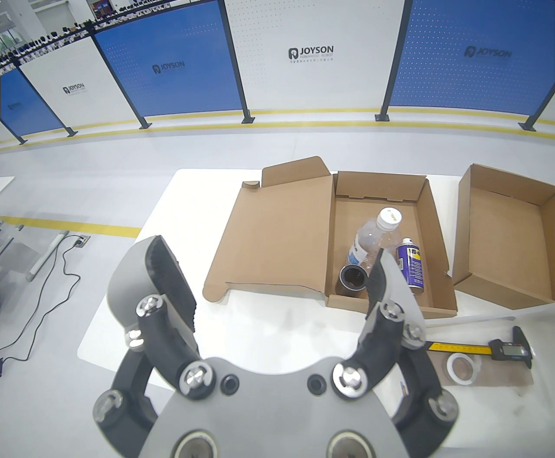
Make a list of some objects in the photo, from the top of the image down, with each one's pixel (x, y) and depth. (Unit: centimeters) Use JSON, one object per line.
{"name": "blue white partition panel", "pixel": [179, 60], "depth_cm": 205.3}
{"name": "clear plastic bottle", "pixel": [382, 231], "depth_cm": 30.8}
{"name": "open cardboard box", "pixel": [292, 232], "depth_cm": 46.6}
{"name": "blue spray can", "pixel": [408, 253], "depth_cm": 40.4}
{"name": "black cylindrical cup", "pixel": [351, 281], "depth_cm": 38.5}
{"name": "white tape roll", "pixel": [476, 366], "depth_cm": 32.3}

